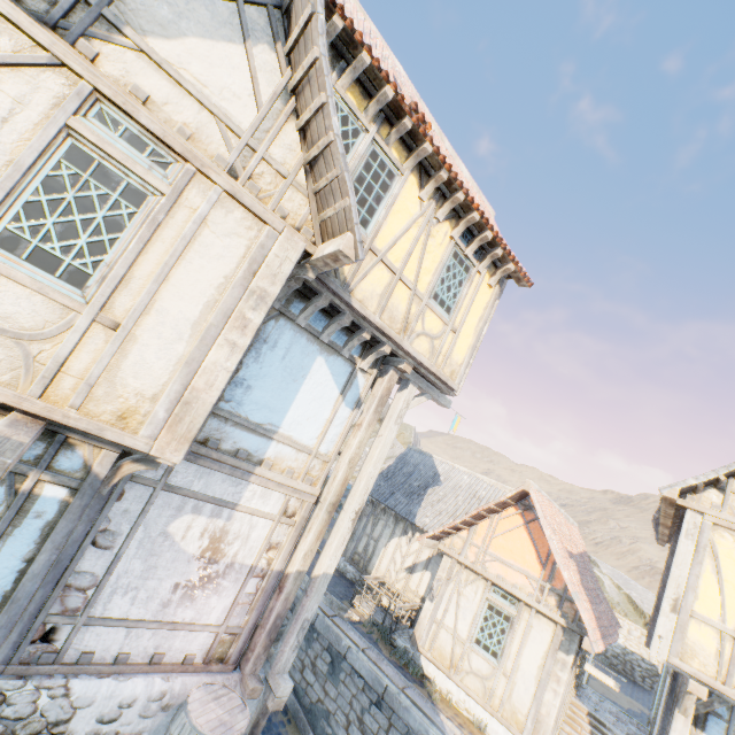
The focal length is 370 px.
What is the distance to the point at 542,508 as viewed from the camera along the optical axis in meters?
10.6

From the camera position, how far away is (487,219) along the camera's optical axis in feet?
23.0

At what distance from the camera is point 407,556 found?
49.7 feet

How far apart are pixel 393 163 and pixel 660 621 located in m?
10.2

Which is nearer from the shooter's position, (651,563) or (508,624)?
(508,624)

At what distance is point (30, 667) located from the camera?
4.34 m

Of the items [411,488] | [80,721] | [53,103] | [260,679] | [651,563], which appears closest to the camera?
[53,103]

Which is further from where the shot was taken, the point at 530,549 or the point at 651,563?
the point at 651,563

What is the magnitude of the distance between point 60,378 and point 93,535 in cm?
236

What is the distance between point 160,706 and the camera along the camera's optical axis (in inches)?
203

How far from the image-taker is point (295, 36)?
4.28 meters

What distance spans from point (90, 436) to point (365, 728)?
10740 mm

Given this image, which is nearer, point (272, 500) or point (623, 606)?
point (272, 500)

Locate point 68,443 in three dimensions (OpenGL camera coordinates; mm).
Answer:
(-2986, -762, -3668)

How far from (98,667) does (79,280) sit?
4954 millimetres

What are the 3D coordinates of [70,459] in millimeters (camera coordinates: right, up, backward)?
(-2977, -927, -3686)

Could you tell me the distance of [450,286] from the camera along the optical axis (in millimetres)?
7262

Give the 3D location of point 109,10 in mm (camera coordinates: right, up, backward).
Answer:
(-2517, 3481, -3588)

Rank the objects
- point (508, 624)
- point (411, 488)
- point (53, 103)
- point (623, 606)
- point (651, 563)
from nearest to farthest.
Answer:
point (53, 103)
point (508, 624)
point (411, 488)
point (623, 606)
point (651, 563)

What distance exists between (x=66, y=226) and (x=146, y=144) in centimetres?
113

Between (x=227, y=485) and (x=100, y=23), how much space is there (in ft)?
18.2

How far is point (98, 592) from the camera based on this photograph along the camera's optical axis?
468cm

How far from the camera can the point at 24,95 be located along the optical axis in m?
3.18
